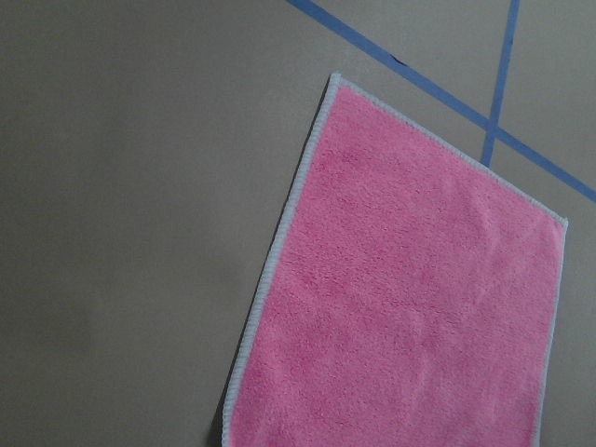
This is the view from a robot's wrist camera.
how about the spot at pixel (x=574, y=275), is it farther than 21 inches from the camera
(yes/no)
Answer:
no
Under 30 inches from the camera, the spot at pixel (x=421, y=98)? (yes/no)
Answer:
yes
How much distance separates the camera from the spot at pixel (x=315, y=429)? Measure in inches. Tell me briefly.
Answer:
The camera is separated from the spot at pixel (x=315, y=429) by 9.7 inches.
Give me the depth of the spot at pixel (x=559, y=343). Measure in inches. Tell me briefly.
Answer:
From where the picture was taken, the spot at pixel (x=559, y=343) is about 13.7 inches away.
